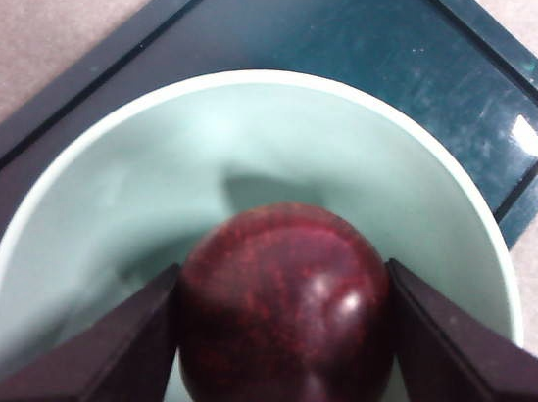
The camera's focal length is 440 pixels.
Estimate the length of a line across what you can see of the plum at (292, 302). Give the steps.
Actual span ≈ 4.9 cm
Edge pixels: (178, 302), (388, 302)
Apparent span = 388 - 178 = 210 px
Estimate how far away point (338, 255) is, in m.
0.099
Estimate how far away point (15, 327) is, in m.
0.099
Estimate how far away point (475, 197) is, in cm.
11.3
